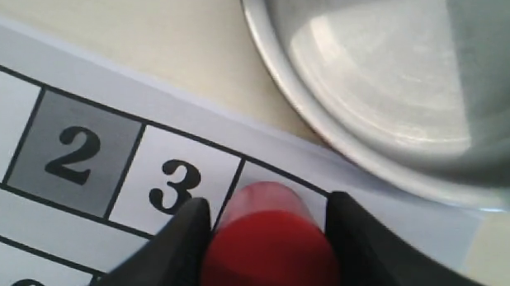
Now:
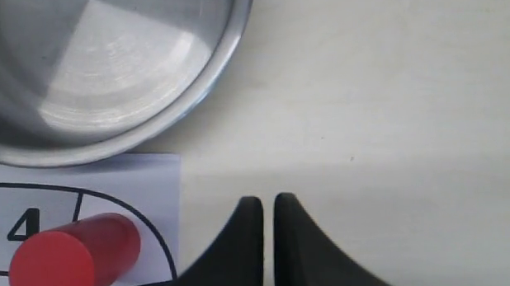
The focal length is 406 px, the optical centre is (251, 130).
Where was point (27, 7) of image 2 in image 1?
out of view
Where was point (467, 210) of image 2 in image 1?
out of view
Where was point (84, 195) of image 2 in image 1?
hidden
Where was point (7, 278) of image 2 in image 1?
hidden
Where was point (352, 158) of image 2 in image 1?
out of view
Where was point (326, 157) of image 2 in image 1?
out of view
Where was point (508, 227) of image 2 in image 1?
out of view
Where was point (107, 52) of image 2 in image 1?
[437, 59]
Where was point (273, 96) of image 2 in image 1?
out of view
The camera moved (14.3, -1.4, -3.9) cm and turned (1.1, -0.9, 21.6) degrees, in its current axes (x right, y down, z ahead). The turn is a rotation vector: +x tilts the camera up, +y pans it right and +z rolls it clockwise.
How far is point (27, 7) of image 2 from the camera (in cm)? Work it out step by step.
Match in image 1: out of view, so can't triangulate
Estimated depth ~ 22.0 cm
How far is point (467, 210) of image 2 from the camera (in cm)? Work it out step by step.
Match in image 1: out of view, so can't triangulate
Estimated depth ~ 20.5 cm
